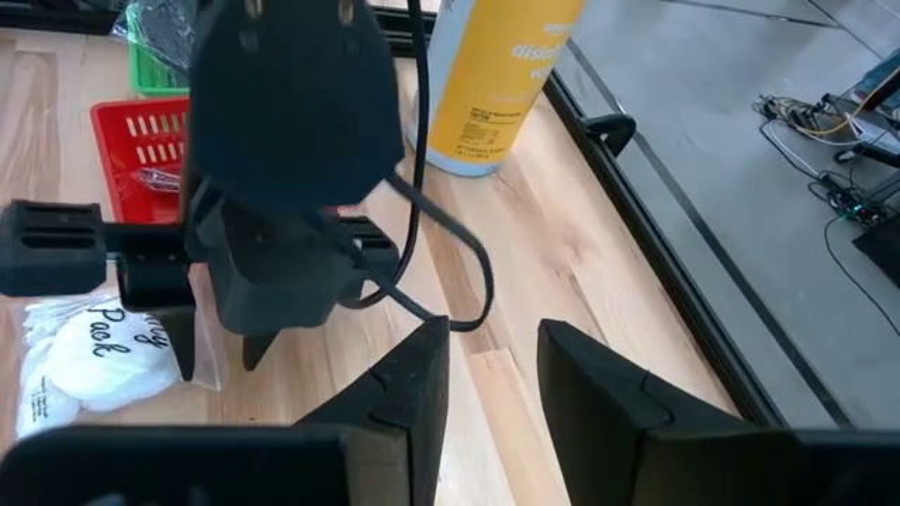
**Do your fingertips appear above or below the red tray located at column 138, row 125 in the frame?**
below

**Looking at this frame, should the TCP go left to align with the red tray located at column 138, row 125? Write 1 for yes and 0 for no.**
1

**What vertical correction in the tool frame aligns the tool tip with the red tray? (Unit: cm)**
2.9 centimeters up

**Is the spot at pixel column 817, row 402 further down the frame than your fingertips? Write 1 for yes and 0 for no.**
1

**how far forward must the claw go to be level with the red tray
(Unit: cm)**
24.7 centimeters

